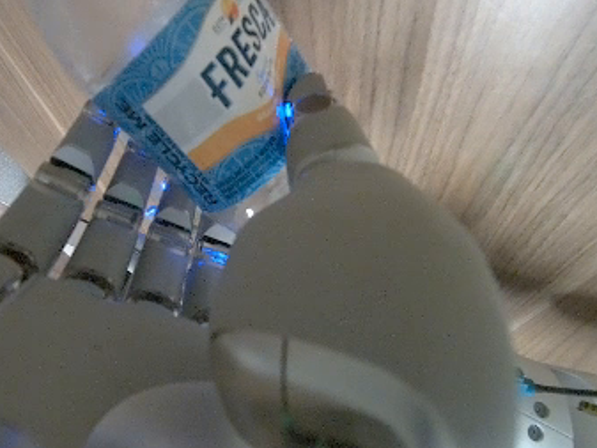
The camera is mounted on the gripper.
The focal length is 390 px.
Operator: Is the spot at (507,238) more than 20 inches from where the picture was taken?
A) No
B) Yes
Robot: A) No
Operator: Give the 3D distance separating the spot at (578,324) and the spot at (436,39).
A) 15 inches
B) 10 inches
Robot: B) 10 inches
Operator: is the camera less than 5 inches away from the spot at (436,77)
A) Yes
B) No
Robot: B) No
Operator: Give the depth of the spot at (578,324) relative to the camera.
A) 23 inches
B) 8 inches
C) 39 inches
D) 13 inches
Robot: D) 13 inches
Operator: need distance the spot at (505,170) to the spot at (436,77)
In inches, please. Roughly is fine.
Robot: 3 inches
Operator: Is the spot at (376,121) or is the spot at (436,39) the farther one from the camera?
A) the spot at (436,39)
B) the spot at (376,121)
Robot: B) the spot at (376,121)
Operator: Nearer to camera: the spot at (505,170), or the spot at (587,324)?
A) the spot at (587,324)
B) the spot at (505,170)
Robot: B) the spot at (505,170)
